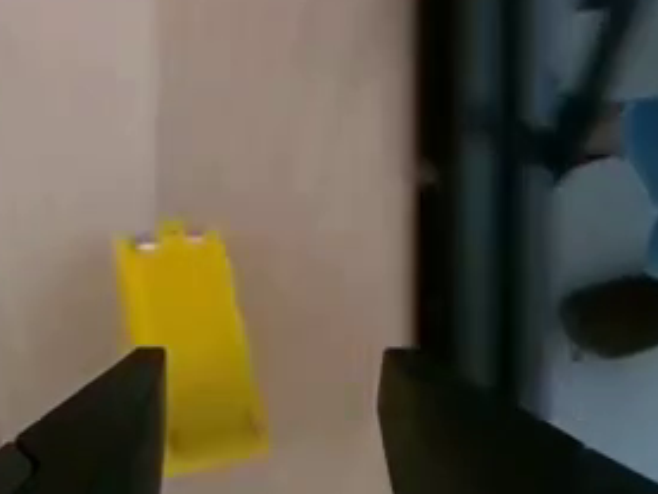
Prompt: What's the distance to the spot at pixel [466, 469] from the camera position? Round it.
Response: ~3 in

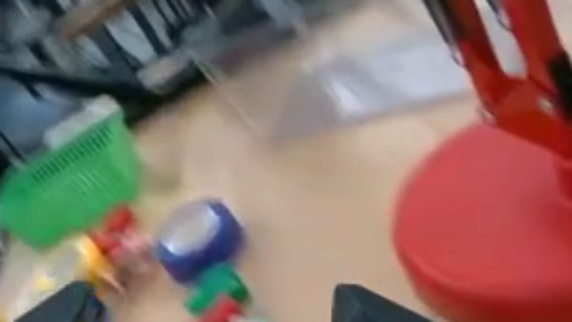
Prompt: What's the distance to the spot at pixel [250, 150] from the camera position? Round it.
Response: ~21 in

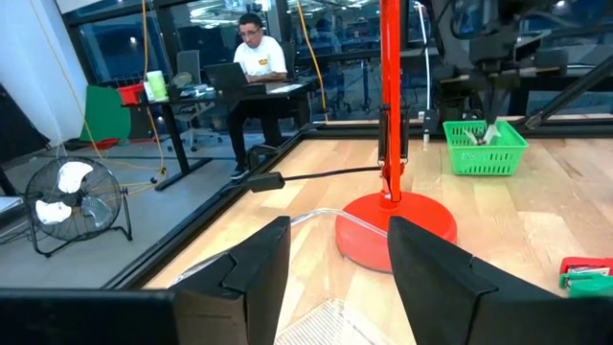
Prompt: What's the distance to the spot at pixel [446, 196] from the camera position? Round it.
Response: ~19 in

